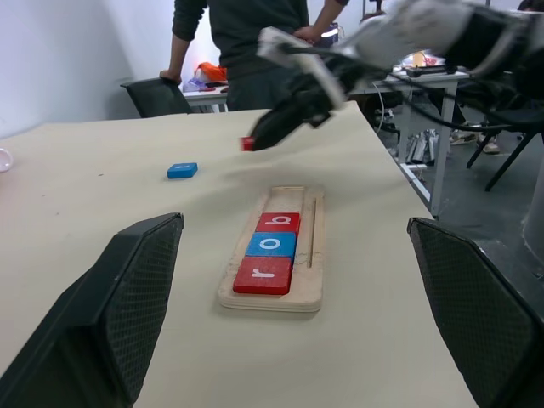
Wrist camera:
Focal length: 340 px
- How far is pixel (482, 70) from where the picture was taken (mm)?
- Approximately 299 millimeters.
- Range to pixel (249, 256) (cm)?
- I'd estimate 21.0 centimeters.
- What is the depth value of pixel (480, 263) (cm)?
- Maybe 6.8 centimeters.
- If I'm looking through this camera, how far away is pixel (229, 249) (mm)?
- Close to 238 millimeters.
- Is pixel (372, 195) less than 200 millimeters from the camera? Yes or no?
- no
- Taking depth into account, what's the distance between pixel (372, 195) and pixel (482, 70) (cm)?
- Close to 15.4 centimeters.
